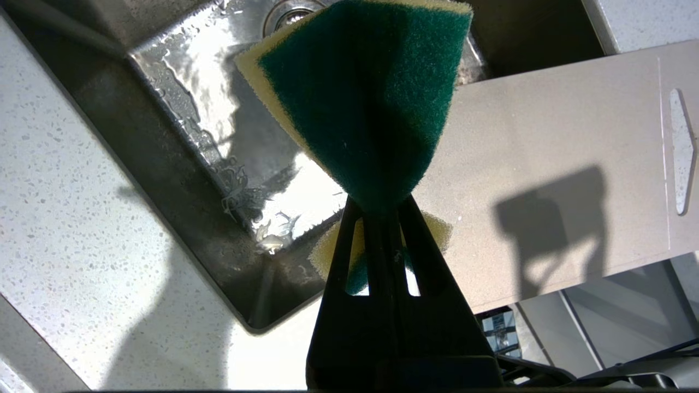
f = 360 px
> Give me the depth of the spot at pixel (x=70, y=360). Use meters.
From the lens, the spot at pixel (x=70, y=360) is about 0.347 m away.
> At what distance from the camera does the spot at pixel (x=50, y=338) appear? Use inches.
In this image, the depth of the spot at pixel (x=50, y=338) is roughly 13.4 in.
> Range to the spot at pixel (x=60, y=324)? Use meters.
Along the camera's viewing axis, the spot at pixel (x=60, y=324) is 0.341 m out.
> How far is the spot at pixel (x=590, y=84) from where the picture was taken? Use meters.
Measured from the camera, the spot at pixel (x=590, y=84) is 0.390 m away.
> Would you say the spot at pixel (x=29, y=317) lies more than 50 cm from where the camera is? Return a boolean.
False
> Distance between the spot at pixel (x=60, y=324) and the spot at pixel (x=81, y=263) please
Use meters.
Taking depth into account, the spot at pixel (x=60, y=324) and the spot at pixel (x=81, y=263) are 0.064 m apart.
